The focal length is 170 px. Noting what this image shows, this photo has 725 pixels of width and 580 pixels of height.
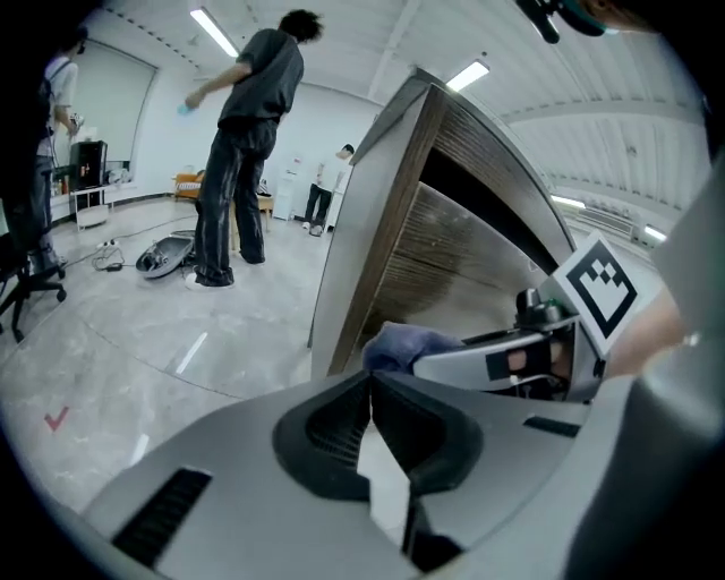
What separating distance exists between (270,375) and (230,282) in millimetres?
697

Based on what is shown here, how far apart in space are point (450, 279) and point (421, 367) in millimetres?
99

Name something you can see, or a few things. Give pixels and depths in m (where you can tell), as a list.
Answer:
- cloth (402, 343): 0.135 m
- person (245, 135)

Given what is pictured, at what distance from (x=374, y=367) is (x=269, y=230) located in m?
2.55

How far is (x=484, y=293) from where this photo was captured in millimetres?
202

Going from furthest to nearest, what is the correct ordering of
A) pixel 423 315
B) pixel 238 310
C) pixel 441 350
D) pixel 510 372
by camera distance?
pixel 238 310 → pixel 423 315 → pixel 441 350 → pixel 510 372

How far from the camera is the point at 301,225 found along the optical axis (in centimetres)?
293.8

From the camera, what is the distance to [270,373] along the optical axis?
1.860 feet

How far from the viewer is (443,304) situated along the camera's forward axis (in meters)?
0.19

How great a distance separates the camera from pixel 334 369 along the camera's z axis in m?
0.20

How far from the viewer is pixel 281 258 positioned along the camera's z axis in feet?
4.83

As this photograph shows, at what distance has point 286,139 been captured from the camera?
2.39m

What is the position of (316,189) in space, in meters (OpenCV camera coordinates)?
(-0.880, -1.835, 2.834)

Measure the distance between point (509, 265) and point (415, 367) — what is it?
0.614ft

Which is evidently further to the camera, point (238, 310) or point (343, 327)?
point (238, 310)

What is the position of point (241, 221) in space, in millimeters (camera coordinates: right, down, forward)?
(-925, -514, 1084)

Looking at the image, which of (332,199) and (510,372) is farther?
(332,199)

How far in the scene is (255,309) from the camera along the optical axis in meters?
0.82
